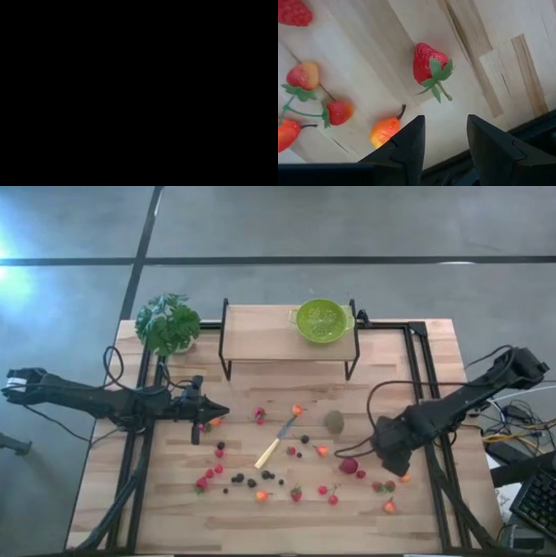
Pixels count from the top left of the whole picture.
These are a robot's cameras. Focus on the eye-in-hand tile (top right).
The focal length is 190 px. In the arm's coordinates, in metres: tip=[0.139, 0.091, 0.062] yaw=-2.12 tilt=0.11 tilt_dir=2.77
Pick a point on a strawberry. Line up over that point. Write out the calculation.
Strawberry: at (430, 64)
Going straight down, the gripper lands at: (441, 77)
Offset right in the picture ≈ -0.010 m
Offset up in the picture ≈ 0.023 m
Picture right, in the arm's axes = (cos(yaw), sin(yaw)) = (cos(-2.12), sin(-2.12)) = (-0.522, -0.853)
Picture up, in the arm's axes = (-sin(yaw), cos(yaw)) = (0.853, -0.522)
Move = offset right × picture right + offset up × picture up = -0.010 × (-0.522, -0.853) + 0.023 × (0.853, -0.522) = (0.025, -0.003) m
Goal = tip + move = (0.139, 0.091) + (0.025, -0.003) = (0.164, 0.088) m
Length of the move = √(0.025² + (-0.003)²) = 0.025 m
Lined up before moving (within 0.02 m)? 0.025 ≥ 0.02, so no
